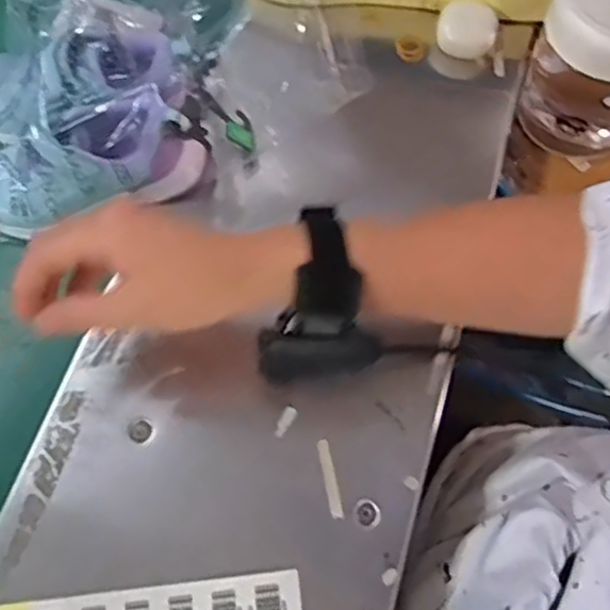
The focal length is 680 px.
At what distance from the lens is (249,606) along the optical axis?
1.371ft

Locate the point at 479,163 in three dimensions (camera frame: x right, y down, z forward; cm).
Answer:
(15.6, -12.8, 60.4)

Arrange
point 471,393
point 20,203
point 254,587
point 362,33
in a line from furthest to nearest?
point 471,393
point 362,33
point 20,203
point 254,587

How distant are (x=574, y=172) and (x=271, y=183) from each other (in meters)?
0.262

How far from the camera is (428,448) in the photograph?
45.3cm

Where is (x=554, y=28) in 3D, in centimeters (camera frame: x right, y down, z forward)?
(18.2, -20.2, 48.3)

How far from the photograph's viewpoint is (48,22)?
47.3 cm

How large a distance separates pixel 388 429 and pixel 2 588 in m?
0.249

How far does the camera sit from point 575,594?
1.206 ft

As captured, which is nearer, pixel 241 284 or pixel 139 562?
pixel 241 284

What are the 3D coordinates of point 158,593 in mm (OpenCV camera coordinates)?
(-87, 167, 423)

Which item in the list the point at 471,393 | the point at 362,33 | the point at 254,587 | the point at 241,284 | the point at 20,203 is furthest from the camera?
the point at 471,393

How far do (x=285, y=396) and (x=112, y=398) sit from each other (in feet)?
0.373

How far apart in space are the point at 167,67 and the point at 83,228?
18.9 cm

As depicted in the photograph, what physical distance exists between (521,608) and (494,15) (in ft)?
1.364

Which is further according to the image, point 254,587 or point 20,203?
point 20,203

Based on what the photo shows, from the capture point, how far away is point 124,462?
446 millimetres

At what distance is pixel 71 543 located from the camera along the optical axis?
0.431 m

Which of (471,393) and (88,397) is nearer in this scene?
(88,397)

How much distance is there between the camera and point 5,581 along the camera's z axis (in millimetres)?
423

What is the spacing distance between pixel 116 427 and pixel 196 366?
0.063 m

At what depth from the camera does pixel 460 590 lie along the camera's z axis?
0.467 m

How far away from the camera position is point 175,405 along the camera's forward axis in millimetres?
459
